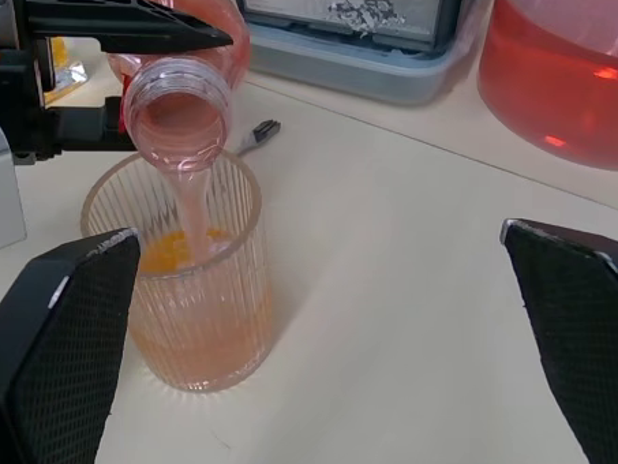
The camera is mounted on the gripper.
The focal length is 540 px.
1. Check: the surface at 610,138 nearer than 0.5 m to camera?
yes
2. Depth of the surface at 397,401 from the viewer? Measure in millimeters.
248 mm
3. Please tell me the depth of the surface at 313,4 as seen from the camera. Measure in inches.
14.1 in
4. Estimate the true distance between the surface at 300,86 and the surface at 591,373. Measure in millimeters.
339 mm
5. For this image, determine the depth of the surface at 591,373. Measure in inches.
3.2 in
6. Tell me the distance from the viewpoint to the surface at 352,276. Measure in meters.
0.291 m
